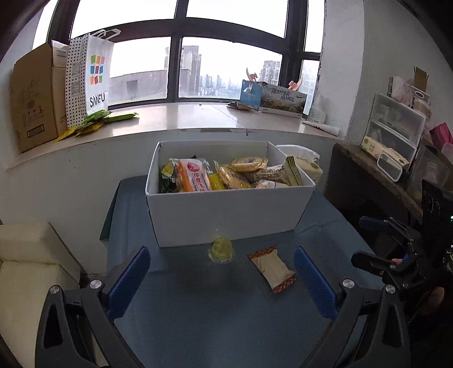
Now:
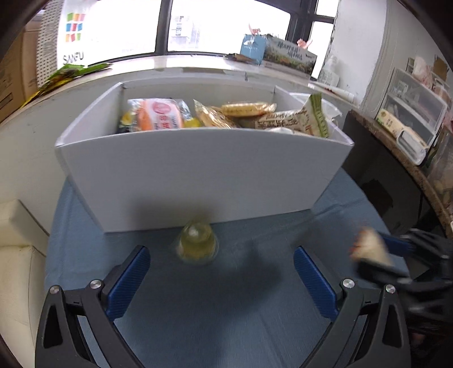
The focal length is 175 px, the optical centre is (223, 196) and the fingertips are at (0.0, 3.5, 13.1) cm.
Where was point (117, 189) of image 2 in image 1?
[178, 221]
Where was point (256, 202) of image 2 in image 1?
[256, 226]
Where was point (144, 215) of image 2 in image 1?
[190, 236]
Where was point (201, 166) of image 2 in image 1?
[225, 208]
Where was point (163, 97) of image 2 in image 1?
[191, 156]
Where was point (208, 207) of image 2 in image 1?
[228, 230]
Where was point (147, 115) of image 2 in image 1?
[185, 172]
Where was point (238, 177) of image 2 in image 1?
[245, 213]
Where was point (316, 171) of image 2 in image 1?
[291, 205]
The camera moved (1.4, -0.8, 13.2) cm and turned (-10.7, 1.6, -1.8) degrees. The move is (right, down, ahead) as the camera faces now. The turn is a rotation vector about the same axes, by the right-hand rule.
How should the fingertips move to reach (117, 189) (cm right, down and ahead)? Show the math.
In image 1: (178, 221)
Lens distortion: too large to triangulate
Depth by eye ~ 12.7 cm
Right of the camera ~ -8.9 cm
Down from the camera ~ -0.6 cm
From the fingertips = (right, down, depth) - fingertips = (-8.9, -0.6, 12.7) - (0.0, 3.5, 13.1) = (-8.9, -4.1, -0.4) cm
Would closing now pinch that exact spot? no
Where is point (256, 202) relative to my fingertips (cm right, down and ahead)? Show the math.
In image 1: (256, 226)
Lens distortion: small
With the camera's turn undone = (256, 226) rotated by (10.7, -1.6, 1.8) degrees = (250, 194)
Shift in y = 194 - 202 = -8 px, too small to triangulate
Depth by eye ~ 18.8 cm
Right of the camera = (x - centre x) * depth / focal length = (256 - 223) * 18.8 / 175 = 3.5 cm
Down from the camera = (y - centre y) * depth / focal length = (202 - 196) * 18.8 / 175 = 0.6 cm
From the fingertips = (right, down, depth) - fingertips = (3.5, 0.6, 18.8) - (0.0, 3.5, 13.1) = (3.5, -2.9, 5.7) cm
Would closing now pinch that exact spot? no
